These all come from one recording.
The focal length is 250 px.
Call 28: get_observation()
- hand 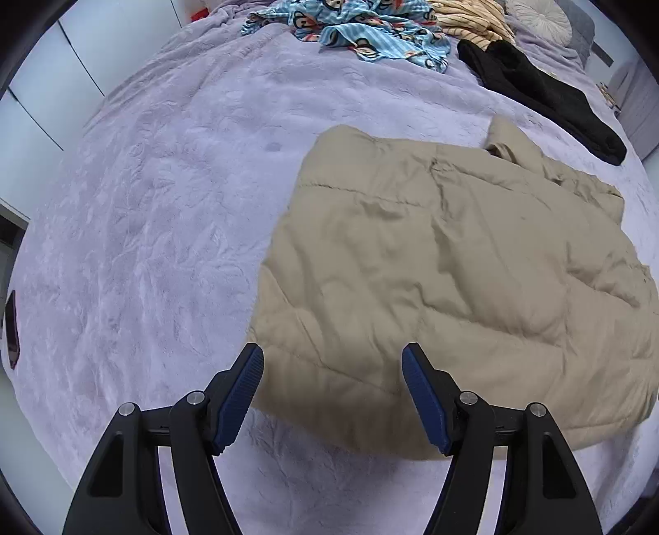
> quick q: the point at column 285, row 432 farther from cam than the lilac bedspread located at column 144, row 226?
No
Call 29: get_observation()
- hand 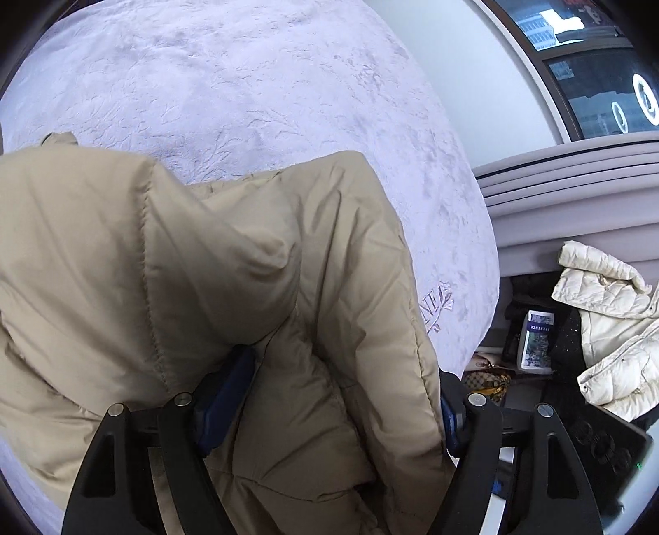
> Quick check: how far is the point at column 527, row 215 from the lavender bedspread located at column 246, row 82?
92 centimetres
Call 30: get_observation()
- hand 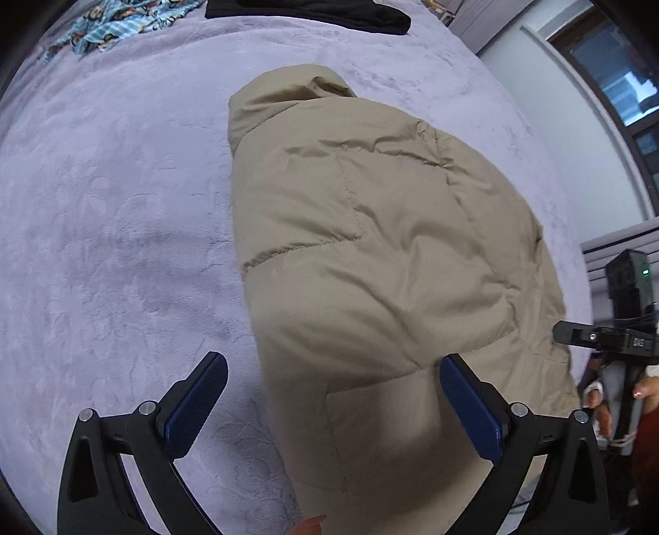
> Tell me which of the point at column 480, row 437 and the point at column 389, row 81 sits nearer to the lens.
The point at column 480, row 437
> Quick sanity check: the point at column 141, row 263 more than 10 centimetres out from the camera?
Yes
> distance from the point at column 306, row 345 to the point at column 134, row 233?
20 centimetres
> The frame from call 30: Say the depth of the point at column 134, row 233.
18 centimetres
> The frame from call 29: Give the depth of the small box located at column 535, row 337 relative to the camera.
61 centimetres
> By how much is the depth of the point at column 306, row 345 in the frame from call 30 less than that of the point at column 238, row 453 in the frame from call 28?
6 centimetres
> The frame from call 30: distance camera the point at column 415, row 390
11 centimetres
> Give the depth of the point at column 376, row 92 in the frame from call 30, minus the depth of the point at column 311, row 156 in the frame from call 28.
11 centimetres
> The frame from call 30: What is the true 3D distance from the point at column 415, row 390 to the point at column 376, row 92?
38 centimetres
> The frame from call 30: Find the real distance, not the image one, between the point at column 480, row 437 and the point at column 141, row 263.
25 centimetres
